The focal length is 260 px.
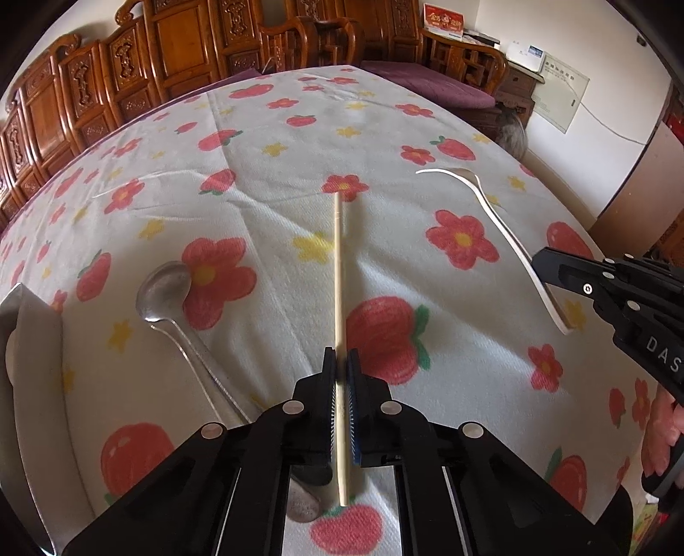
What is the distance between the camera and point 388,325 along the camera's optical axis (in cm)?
14.0

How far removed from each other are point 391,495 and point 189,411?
0.110m

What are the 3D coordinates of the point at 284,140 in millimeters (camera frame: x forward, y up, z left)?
(232, 154, 59)

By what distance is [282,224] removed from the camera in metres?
0.173

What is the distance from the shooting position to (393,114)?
276 mm

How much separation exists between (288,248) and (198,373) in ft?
0.304

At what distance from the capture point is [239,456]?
6.3cm

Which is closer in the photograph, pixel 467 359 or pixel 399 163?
pixel 467 359

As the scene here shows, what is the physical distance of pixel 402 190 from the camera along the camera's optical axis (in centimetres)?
19.6

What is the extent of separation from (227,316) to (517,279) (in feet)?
0.633

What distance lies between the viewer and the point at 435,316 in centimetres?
14.3

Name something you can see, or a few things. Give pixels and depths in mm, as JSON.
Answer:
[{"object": "chopstick", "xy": [338, 274], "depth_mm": 152}]

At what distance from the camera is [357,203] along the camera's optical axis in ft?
0.608

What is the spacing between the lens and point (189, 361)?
12.4 cm

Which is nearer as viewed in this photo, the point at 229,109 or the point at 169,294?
the point at 169,294

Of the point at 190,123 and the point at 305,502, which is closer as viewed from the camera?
the point at 305,502

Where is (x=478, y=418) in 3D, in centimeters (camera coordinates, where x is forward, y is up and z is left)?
(11.4, -6.8, -7.2)

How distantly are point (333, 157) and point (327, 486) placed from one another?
0.242 meters
